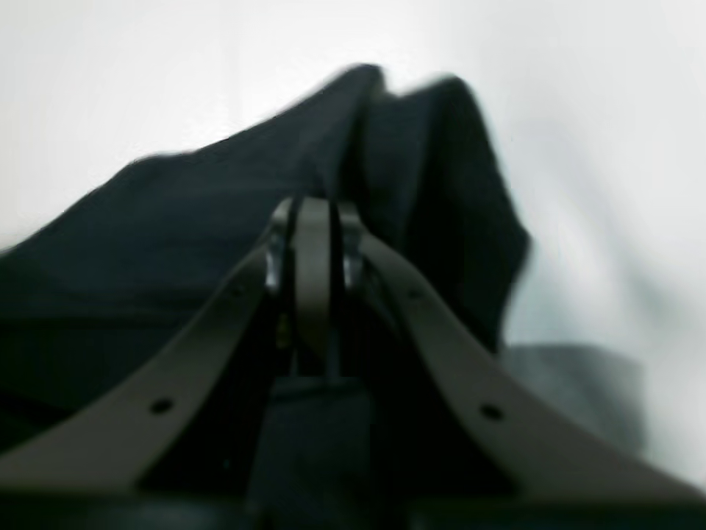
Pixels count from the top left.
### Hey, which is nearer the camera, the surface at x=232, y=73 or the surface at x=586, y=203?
the surface at x=586, y=203

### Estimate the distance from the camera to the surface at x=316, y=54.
roughly 19.9 cm

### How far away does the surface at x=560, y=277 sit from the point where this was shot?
roughly 16.7 cm

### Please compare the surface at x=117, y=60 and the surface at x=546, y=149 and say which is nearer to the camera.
the surface at x=546, y=149

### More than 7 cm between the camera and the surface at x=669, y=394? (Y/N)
Y

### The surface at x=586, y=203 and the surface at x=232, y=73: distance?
roughly 18.2 cm

